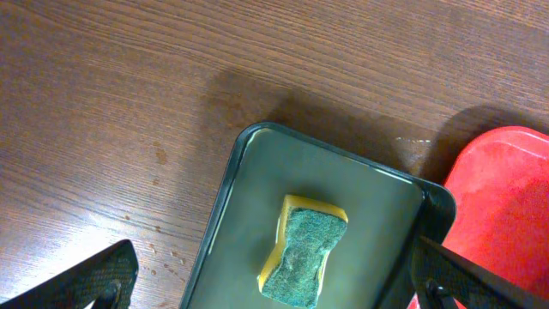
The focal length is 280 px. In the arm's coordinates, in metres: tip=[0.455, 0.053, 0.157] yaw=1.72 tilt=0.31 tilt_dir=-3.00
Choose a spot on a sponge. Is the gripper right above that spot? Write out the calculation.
Sponge: at (313, 221)
Where the gripper would land: (273, 165)
Error right in the image ≈ 0.033 m
Error up in the image ≈ -0.041 m
Image right, in the arm's axes = (cos(yaw), sin(yaw)) = (cos(1.72), sin(1.72)) = (-0.149, 0.989)
Image up, in the arm's axes = (-sin(yaw), cos(yaw)) = (-0.989, -0.149)
Move = error right × image right + error up × image up = 0.033 × (-0.149, 0.989) + (-0.041) × (-0.989, -0.149) = (0.036, 0.039) m
Goal = tip + move = (0.455, 0.053) + (0.036, 0.039) = (0.491, 0.092) m
Distance to move = √(0.036² + 0.039²) = 0.053 m
Lined up (within 0.02 m)? 0.053 ≥ 0.02, so no
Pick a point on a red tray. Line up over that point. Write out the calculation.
Red tray: at (496, 184)
Where the gripper would land: (273, 165)
Error right in the image ≈ 0.210 m
Error up in the image ≈ -0.015 m
Image right, in the arm's axes = (cos(yaw), sin(yaw)) = (cos(1.72), sin(1.72)) = (-0.149, 0.989)
Image up, in the arm's axes = (-sin(yaw), cos(yaw)) = (-0.989, -0.149)
Move = error right × image right + error up × image up = 0.210 × (-0.149, 0.989) + (-0.015) × (-0.989, -0.149) = (-0.016, 0.210) m
Goal = tip + move = (0.455, 0.053) + (-0.016, 0.210) = (0.439, 0.263) m
Distance to move = √((-0.016)² + 0.210²) = 0.211 m
Lined up already (within 0.02 m)? 0.211 ≥ 0.02, so no
